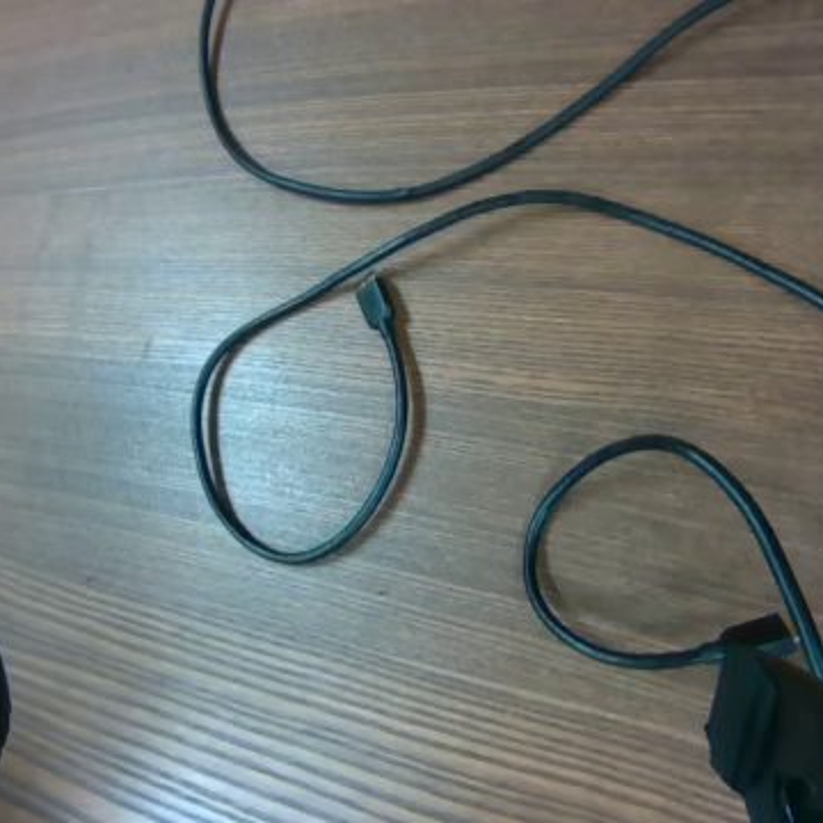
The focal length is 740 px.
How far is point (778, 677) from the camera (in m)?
0.084
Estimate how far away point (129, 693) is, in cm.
36.8
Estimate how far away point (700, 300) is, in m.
0.302
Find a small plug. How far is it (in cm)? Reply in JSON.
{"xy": [376, 307], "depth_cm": 35.0}
